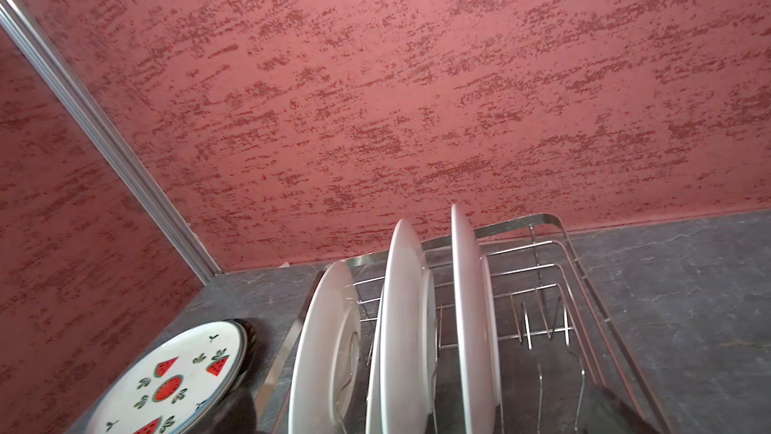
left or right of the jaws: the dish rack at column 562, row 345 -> Right.
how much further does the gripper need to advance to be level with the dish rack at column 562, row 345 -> 21.1 centimeters.
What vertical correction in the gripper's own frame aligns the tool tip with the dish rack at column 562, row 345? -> Down: 19.9 centimeters.
